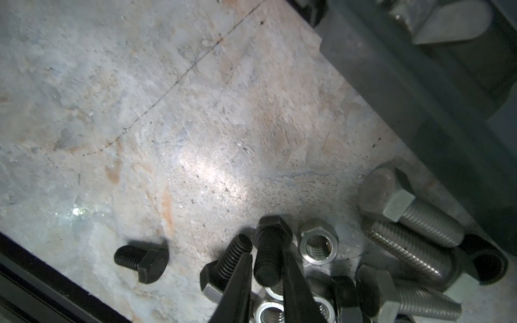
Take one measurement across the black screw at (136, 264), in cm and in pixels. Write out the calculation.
True size ≈ 3.2 cm
Edge pixels: (114, 262), (165, 267)
Size in pixels = √((165 - 114)² + (267 - 262)²) = 51 px
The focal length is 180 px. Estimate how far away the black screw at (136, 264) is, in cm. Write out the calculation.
Depth = focal length · true size / size in pixels = 180 · 3.2 / 51 = 11.3 cm
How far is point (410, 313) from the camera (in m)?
0.10
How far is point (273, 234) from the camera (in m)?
0.10
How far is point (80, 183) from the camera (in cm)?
12.5
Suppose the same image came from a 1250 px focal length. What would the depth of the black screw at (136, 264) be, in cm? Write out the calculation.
Depth = focal length · true size / size in pixels = 1250 · 3.2 / 51 = 78.4 cm
